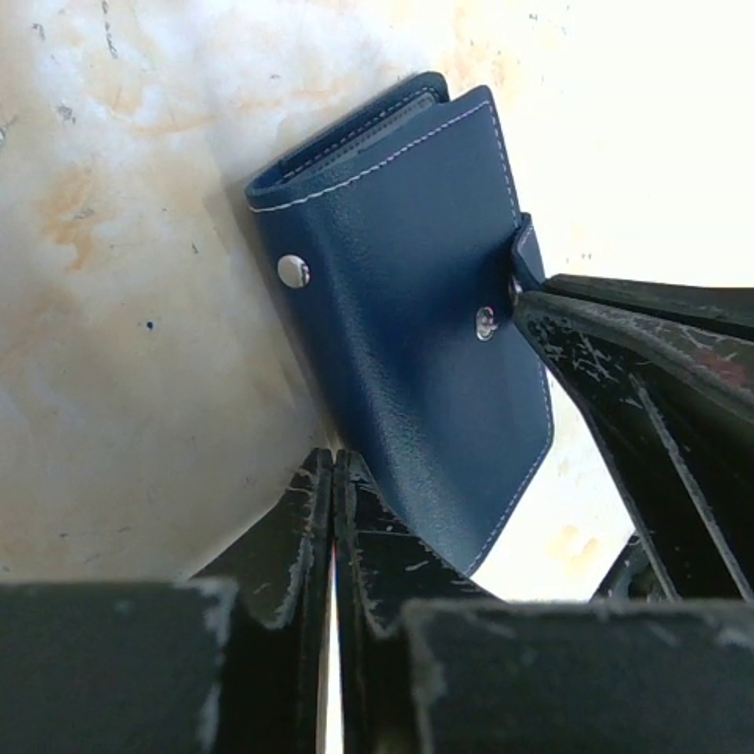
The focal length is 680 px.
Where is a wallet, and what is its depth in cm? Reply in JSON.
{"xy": [391, 223], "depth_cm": 13.8}
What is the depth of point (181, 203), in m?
0.121
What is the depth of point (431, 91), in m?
0.164
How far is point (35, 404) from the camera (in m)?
0.106
